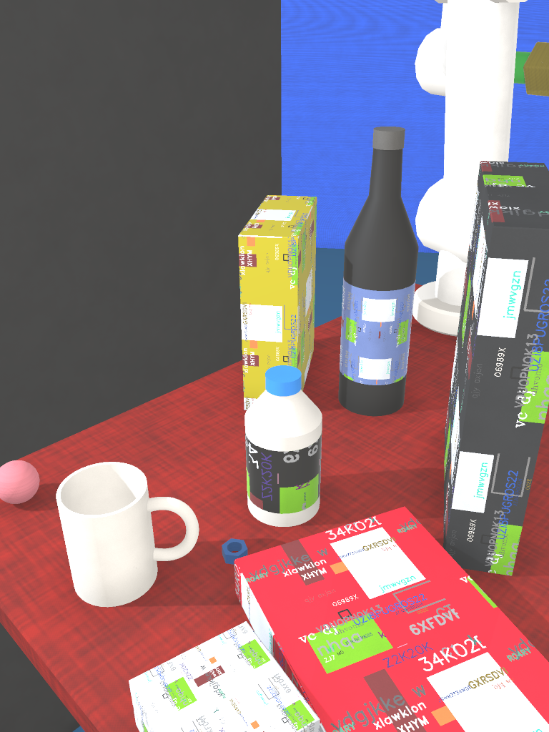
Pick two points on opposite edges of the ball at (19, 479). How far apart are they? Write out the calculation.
True size ~ 3.8 cm
Edge pixels: (19, 460), (19, 502)
Apparent size = 502 - 460 = 42 px
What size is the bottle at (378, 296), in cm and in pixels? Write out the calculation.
True size ~ 30.4 cm
Edge pixels: (373, 416), (387, 126)
Apparent size = sqrt((387 - 373)**2 + (416 - 126)**2) = 290 px
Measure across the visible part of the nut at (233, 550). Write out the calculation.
True size ~ 2.1 cm
Edge pixels: (222, 555), (246, 546)
Apparent size = sqrt((246 - 222)**2 + (555 - 546)**2) = 26 px
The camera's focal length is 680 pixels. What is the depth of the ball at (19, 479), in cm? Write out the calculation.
Depth = focal length * true size / apparent size = 680 * 3.8 / 42 = 61.5 cm
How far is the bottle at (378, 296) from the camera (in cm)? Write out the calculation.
Depth = focal length * true size / apparent size = 680 * 30.4 / 290 = 71.3 cm
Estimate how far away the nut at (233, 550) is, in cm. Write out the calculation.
Depth = focal length * true size / apparent size = 680 * 2.1 / 26 = 54.9 cm
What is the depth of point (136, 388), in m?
1.19
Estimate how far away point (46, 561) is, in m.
0.56
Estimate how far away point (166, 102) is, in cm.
104.3
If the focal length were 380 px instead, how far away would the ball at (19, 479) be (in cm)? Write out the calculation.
Depth = focal length * true size / apparent size = 380 * 3.8 / 42 = 34.4 cm
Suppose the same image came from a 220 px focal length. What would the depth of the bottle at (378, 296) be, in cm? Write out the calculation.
Depth = focal length * true size / apparent size = 220 * 30.4 / 290 = 23.1 cm
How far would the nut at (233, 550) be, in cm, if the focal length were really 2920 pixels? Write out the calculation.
Depth = focal length * true size / apparent size = 2920 * 2.1 / 26 = 235.8 cm
